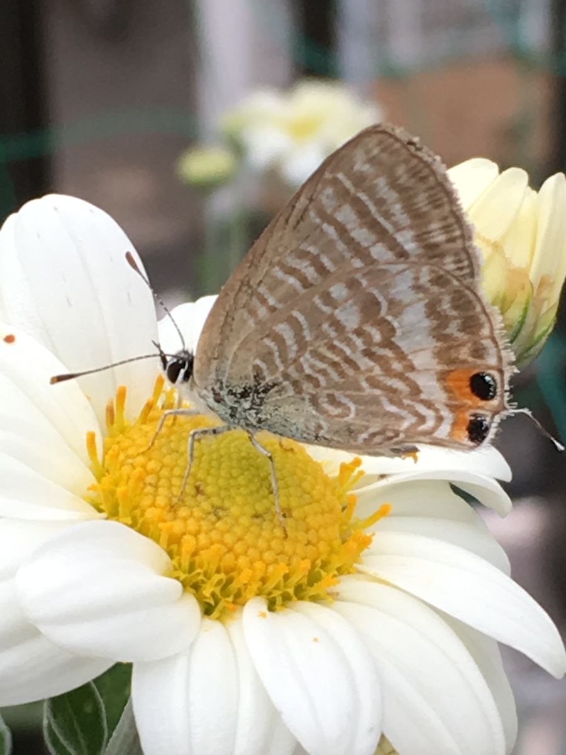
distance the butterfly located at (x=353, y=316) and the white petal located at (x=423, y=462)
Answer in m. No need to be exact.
0.01
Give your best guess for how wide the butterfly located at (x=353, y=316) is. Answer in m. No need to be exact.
0.02
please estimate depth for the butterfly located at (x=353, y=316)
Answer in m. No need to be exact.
0.09
